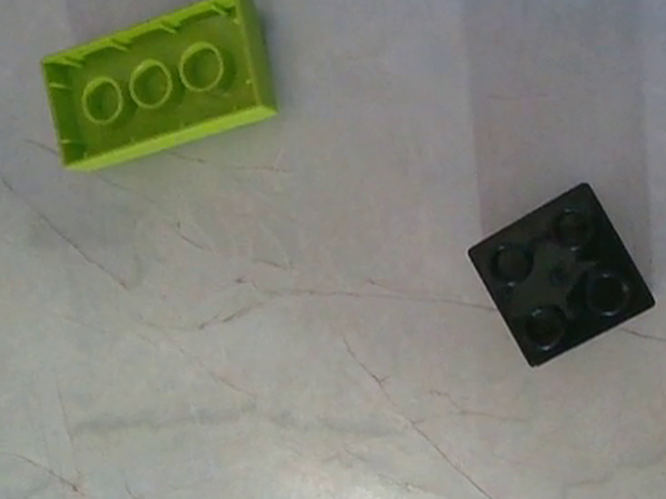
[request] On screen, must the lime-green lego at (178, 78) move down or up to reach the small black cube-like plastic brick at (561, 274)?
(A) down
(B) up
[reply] A
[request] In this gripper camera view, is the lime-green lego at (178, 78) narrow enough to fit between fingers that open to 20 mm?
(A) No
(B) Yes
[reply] A
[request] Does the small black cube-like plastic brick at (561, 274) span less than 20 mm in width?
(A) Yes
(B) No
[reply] B
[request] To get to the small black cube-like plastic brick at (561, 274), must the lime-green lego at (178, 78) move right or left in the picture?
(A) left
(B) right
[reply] B
